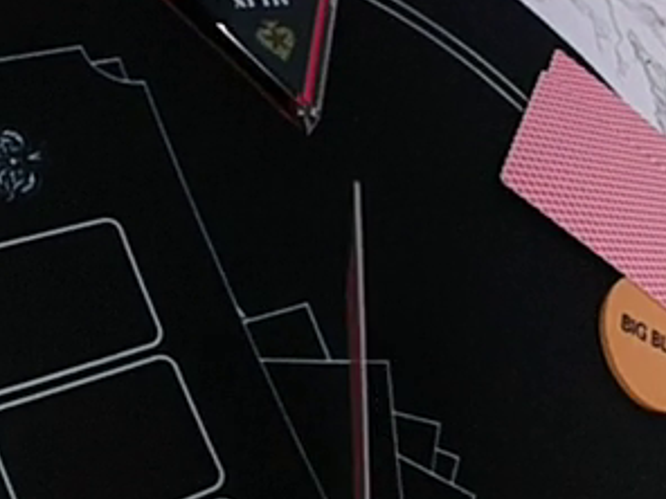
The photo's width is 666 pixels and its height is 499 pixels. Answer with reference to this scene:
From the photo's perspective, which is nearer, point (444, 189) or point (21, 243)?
point (21, 243)

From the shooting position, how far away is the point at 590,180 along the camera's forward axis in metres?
0.26

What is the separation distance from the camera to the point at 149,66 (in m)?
0.20

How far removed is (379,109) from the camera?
9.13 inches

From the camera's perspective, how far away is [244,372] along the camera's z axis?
18.1 cm

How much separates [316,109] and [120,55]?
5.6 cm

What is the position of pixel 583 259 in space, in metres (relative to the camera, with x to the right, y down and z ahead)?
(0.081, 0.004, 0.244)

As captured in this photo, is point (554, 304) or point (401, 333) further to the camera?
point (554, 304)

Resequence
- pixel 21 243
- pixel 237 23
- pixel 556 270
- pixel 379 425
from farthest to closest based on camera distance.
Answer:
pixel 556 270
pixel 237 23
pixel 379 425
pixel 21 243

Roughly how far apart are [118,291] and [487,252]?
0.11 meters

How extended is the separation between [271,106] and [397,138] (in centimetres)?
4.0

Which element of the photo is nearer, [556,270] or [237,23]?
[237,23]

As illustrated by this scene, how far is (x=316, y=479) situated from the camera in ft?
0.58

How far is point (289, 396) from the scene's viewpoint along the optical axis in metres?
0.18

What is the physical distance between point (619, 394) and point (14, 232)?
17.9cm

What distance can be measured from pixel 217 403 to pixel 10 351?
0.05m

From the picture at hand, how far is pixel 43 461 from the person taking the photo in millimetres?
153

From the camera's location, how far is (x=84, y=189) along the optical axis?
18.1cm

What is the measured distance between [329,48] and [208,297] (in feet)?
0.28

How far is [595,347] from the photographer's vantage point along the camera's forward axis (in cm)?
23.1

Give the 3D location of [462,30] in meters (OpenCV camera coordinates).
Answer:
(0.046, -0.077, 0.265)

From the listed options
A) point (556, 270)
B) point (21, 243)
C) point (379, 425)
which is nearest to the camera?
point (21, 243)

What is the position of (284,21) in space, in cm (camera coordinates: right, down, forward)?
(-1.5, -6.7, 22.2)
